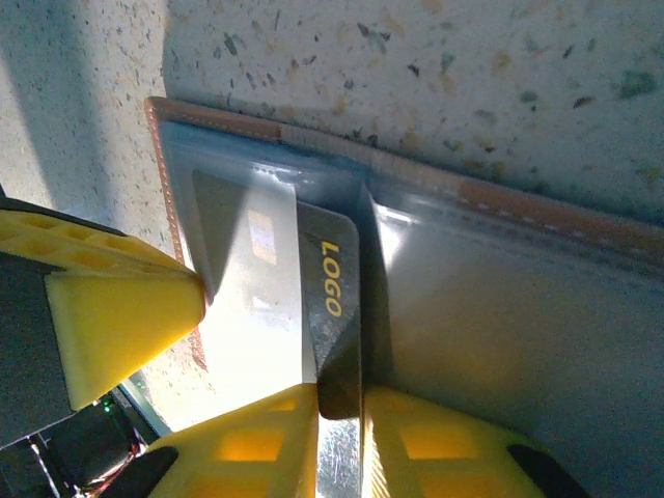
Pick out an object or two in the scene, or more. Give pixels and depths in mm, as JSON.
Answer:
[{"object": "dark card", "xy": [330, 280], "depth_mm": 86}]

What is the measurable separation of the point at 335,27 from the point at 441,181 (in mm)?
32

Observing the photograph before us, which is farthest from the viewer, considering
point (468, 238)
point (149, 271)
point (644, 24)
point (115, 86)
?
point (115, 86)

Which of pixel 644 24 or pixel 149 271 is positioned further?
pixel 149 271

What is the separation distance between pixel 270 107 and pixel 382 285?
0.045m

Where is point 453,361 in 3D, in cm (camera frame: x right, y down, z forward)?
(2.3, 2.0, 7.6)

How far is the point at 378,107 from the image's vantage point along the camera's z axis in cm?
6.9

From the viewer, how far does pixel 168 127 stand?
11.3 cm

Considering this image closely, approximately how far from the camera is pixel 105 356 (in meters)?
0.099

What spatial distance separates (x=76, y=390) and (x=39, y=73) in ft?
0.592

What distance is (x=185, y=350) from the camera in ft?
0.657

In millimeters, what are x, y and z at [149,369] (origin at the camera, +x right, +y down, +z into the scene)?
(-127, 81, 280)

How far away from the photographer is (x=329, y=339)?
0.305 feet

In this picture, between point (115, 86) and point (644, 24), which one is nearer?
point (644, 24)

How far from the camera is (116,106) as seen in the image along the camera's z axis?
14.7 centimetres

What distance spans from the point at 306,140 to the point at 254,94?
1.8 cm

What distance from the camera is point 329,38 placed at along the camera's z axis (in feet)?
0.231

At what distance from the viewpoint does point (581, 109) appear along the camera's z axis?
48 mm
